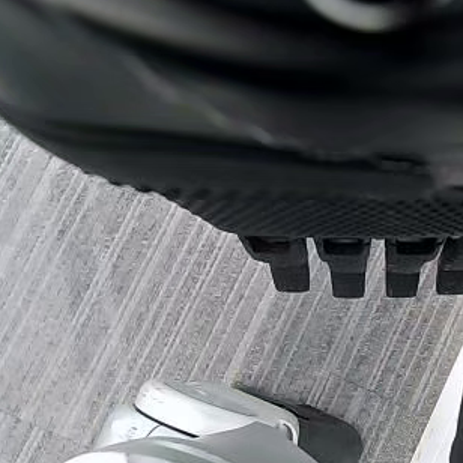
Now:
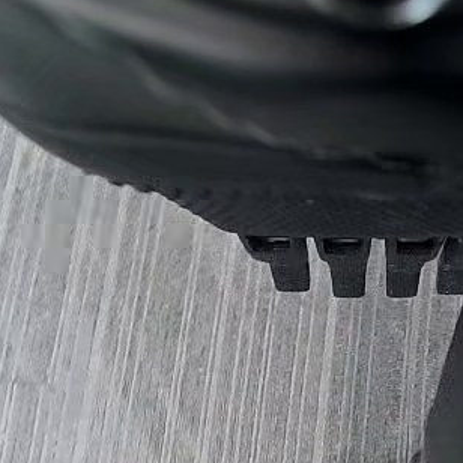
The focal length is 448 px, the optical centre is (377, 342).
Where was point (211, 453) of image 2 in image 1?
[127, 329]
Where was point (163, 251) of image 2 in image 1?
hidden
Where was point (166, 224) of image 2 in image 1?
hidden
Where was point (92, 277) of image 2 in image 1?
hidden
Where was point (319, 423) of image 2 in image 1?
[245, 339]
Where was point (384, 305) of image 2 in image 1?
hidden
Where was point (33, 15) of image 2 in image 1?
on the gripper
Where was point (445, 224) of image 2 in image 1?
on the gripper
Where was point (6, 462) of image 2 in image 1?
out of view
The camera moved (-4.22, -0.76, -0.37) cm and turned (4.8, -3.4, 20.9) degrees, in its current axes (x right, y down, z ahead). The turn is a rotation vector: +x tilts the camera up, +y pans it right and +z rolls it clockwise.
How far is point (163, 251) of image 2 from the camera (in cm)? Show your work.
In image 1: hidden, so can't triangulate
Estimated depth ≈ 61.9 cm
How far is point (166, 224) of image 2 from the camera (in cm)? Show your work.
In image 1: hidden, so can't triangulate
Estimated depth ≈ 62.5 cm
